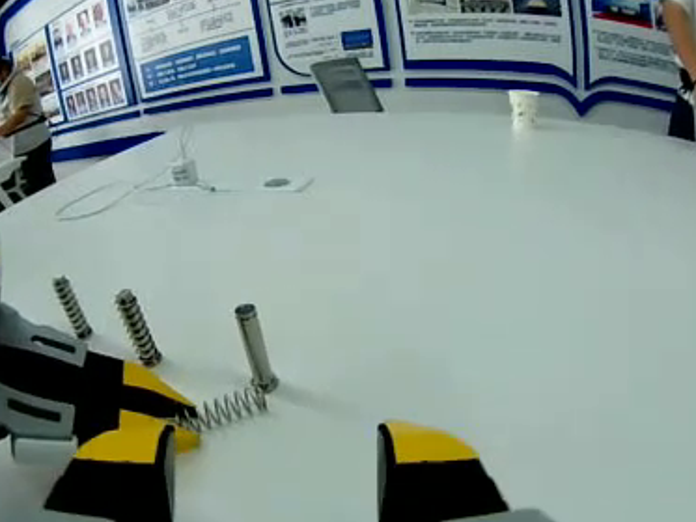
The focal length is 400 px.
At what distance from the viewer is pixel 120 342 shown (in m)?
0.260

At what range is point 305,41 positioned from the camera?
2040mm

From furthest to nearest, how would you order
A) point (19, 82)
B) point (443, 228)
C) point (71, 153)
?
point (71, 153) → point (19, 82) → point (443, 228)

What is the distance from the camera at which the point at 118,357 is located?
0.806ft

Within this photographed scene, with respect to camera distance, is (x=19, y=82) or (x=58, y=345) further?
(x=19, y=82)

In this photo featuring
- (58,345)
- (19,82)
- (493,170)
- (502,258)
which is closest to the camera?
(58,345)

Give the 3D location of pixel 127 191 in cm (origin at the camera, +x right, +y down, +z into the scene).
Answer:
(-38.9, -12.5, 61.3)

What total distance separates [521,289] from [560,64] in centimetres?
200.8

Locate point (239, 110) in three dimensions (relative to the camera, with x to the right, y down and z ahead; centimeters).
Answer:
(-70.2, -101.1, 242.2)

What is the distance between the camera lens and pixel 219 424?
19.7 centimetres

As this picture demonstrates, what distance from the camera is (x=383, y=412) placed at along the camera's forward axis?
0.204 metres

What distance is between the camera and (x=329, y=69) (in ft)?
4.331

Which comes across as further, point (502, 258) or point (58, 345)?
point (502, 258)

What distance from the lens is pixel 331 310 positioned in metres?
0.288

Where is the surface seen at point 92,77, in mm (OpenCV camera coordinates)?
(-2174, -1624, 2617)

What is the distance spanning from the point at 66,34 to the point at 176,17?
1.423 m

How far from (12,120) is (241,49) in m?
1.567

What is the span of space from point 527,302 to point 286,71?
2297 millimetres

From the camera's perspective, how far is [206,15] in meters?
2.091

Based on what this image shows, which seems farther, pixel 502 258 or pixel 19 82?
pixel 19 82

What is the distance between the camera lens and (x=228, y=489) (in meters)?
0.162

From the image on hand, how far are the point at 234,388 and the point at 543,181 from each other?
476 millimetres

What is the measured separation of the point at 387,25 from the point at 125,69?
2.089 metres
